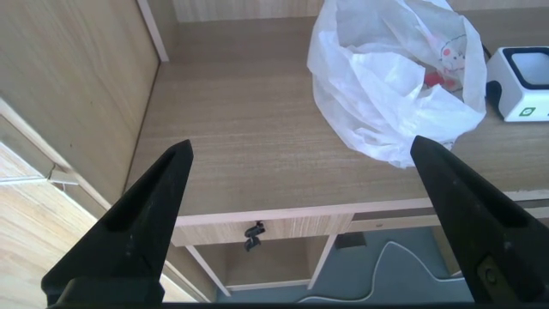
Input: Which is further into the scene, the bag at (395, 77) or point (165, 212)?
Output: The bag at (395, 77)
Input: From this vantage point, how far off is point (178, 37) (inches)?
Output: 21.7 inches
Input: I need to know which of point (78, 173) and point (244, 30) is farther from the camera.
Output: Point (244, 30)
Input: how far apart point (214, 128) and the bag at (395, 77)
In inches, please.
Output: 9.9 inches
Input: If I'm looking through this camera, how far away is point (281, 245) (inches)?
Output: 34.5 inches
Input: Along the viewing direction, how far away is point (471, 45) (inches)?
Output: 16.3 inches
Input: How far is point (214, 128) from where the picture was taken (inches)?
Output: 16.4 inches
